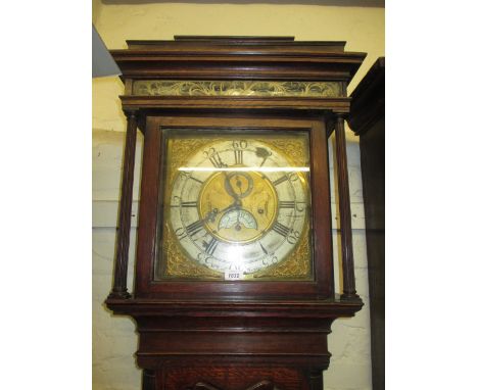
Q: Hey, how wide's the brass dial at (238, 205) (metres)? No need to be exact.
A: 0.29 metres.
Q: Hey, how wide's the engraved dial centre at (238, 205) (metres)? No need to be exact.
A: 0.15 metres.
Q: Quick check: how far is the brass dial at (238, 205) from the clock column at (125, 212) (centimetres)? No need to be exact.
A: 22 centimetres.
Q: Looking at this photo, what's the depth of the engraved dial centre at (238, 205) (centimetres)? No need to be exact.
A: 102 centimetres.
